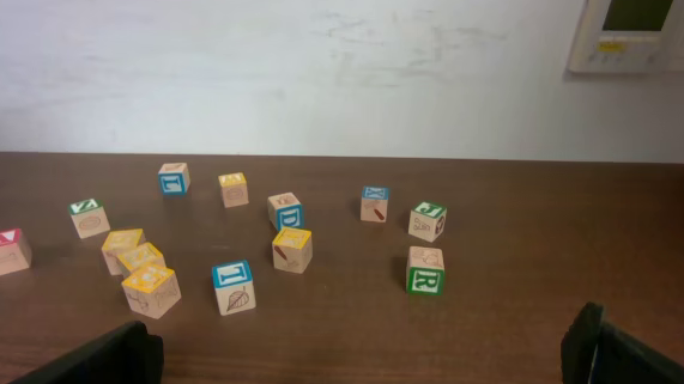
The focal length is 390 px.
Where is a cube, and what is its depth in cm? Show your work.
Location: (231, 275)
Endpoints: (229, 264), (239, 311)
Span in the image = sqrt((239 - 229)^2 + (311 - 264)^2) = 48 px
True span: about 4.0 cm
Distance = focal length * true span / span in the image = 390 * 4.0 / 48 = 32.5 cm
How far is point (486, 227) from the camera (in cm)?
45.5
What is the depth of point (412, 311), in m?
0.336
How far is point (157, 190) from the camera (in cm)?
52.0
